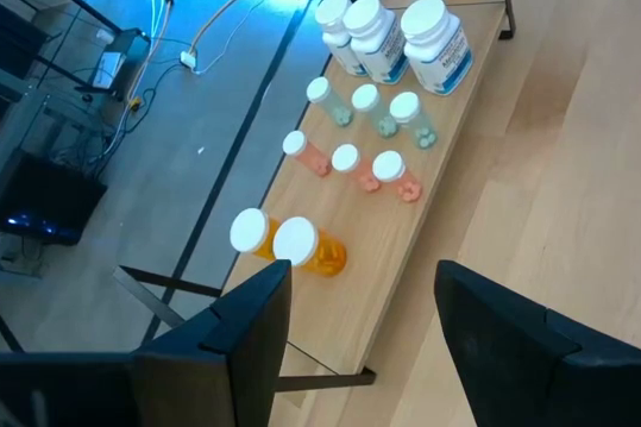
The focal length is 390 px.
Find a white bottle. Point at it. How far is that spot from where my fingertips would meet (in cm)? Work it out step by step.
Where the fingertips would meet: pixel (363, 284), depth: about 11.0 cm
White bottle: pixel (437, 50), depth: about 34.1 cm
Ahead = object depth - fingertip depth = 34.1 - 11.0 = 23.1 cm
Right of the fingertips: about 8.7 cm
Down from the fingertips: about -16.7 cm
Distance = sqrt(ahead^2 + right^2 + down^2) = sqrt(23.1^2 + 8.7^2 + (-16.7)^2) = 29.8 cm
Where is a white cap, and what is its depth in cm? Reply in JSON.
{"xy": [296, 238], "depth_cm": 34.0}
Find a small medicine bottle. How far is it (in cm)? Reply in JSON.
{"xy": [391, 173], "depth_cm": 32.0}
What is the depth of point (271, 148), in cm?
186.9
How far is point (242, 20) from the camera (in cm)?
240.6
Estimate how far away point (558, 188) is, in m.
0.349
